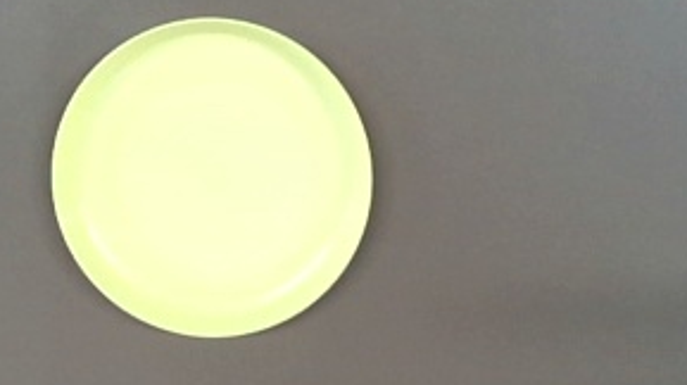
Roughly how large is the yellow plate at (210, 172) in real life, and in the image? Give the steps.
Real size ≈ 18.6 cm
Edges: (53, 178), (372, 178)
Apparent size = 372 − 53 = 319 px
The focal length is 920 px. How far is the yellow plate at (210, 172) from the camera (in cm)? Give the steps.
Distance = focal length × real size / apparent size = 920 × 18.6 / 319 = 53.6 cm
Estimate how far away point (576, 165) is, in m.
0.54
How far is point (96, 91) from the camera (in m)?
0.53
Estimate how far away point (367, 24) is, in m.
0.53
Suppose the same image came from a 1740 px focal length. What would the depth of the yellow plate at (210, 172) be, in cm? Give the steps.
Distance = focal length × real size / apparent size = 1740 × 18.6 / 319 = 101.5 cm
